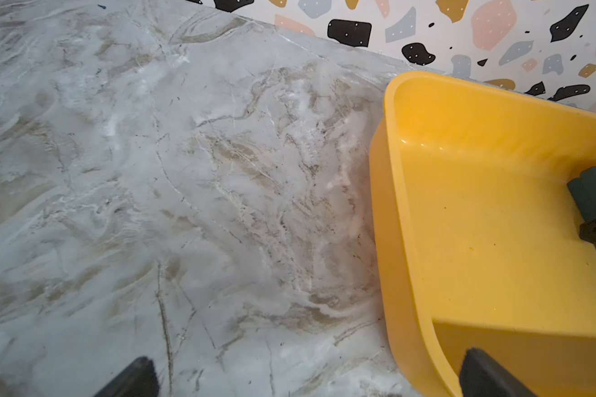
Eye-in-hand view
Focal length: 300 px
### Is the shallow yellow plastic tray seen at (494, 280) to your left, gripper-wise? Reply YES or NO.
NO

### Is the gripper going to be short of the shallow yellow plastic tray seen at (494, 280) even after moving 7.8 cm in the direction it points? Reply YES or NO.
YES

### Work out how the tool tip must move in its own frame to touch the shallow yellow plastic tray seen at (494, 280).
right 16.3 cm, down 8.8 cm, forward 13.9 cm

